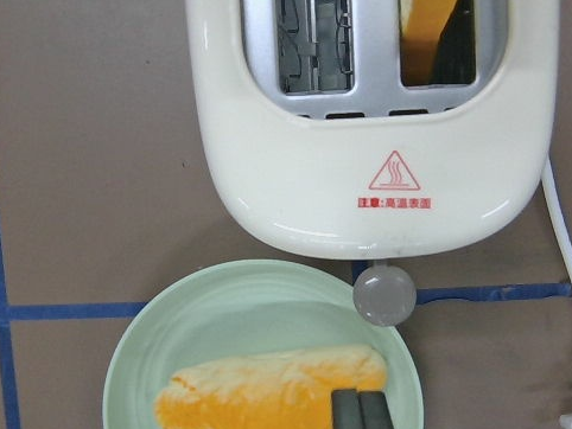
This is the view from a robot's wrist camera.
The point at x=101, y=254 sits 367 mm from the camera.
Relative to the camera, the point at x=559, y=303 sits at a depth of 342 mm.
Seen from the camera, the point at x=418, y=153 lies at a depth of 187 mm.
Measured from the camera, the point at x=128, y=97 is 356 mm away.
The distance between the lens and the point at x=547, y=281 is 341 mm.
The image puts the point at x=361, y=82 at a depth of 191 mm.
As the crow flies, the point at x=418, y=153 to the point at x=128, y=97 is 229 mm.
